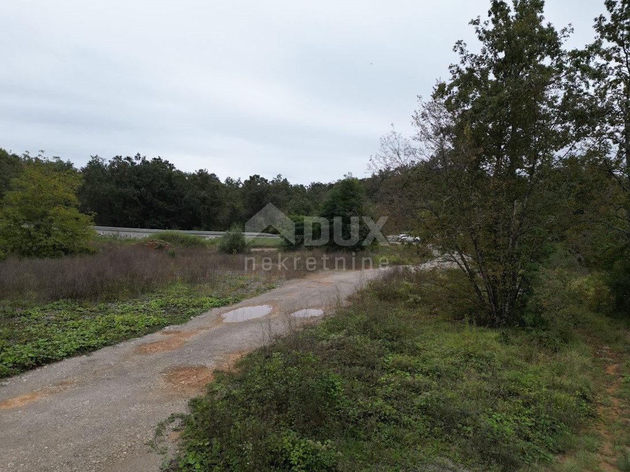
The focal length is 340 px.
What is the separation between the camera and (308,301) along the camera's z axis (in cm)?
983

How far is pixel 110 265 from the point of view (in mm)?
11190

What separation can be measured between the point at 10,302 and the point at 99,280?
1862mm

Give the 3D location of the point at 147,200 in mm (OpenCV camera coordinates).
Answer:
(-16638, -3471, 34253)

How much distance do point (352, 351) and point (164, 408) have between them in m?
2.79

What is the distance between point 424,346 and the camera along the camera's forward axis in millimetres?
6048

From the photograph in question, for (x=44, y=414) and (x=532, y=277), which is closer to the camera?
(x=44, y=414)

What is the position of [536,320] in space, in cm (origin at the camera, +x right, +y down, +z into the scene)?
(474, 181, 734)

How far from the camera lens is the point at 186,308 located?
861 cm

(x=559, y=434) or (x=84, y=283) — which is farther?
(x=84, y=283)

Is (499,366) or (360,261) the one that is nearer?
(499,366)

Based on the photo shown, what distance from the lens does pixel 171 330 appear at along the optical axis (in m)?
7.06

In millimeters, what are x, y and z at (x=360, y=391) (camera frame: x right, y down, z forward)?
(574, 1957, 4329)

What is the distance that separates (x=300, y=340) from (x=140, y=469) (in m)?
3.03

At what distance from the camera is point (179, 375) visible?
198 inches

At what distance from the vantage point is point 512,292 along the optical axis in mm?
7622

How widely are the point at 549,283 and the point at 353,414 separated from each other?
5425 mm

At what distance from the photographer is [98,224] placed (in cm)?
3506

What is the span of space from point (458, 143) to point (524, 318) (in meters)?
3.95

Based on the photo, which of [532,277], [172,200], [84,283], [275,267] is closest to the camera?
[532,277]

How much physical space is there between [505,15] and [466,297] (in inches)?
264

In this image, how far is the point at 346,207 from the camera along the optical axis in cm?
1909

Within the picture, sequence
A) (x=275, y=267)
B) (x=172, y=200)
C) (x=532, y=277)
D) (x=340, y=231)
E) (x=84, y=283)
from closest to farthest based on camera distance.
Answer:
(x=532, y=277) → (x=84, y=283) → (x=275, y=267) → (x=340, y=231) → (x=172, y=200)
